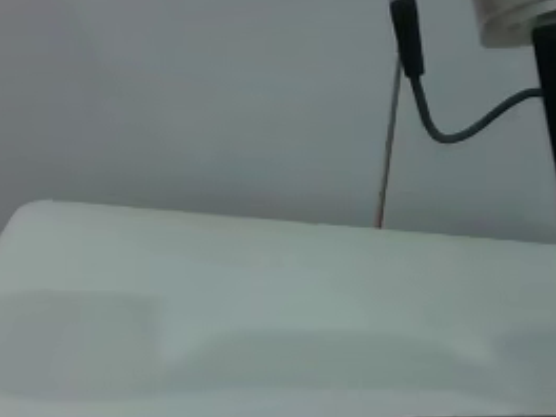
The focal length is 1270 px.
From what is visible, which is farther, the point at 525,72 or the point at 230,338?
the point at 525,72

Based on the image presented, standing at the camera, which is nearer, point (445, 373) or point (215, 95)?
point (445, 373)

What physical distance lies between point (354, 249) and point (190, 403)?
0.696 feet

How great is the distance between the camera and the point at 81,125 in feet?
2.53

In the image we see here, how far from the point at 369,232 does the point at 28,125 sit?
213mm

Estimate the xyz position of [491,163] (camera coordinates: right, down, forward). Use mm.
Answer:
(131, -28, 777)

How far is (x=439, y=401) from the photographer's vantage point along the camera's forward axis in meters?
0.59

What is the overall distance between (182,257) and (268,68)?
0.13m

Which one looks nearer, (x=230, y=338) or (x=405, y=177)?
(x=230, y=338)

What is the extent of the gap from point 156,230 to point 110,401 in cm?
20.0

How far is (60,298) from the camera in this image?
647mm

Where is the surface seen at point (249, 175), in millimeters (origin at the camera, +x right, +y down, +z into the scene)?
(-17, -20, 781)

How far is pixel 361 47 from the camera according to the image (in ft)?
2.47

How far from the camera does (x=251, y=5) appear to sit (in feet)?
2.44

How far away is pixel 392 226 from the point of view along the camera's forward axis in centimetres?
79.2

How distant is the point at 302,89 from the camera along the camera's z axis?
0.76 meters

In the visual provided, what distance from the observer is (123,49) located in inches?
29.69

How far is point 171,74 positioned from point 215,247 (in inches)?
4.24

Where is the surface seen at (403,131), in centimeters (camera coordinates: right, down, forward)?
(7.6, -4.6, 77.0)

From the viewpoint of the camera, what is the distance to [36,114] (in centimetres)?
76.9

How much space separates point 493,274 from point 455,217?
69mm
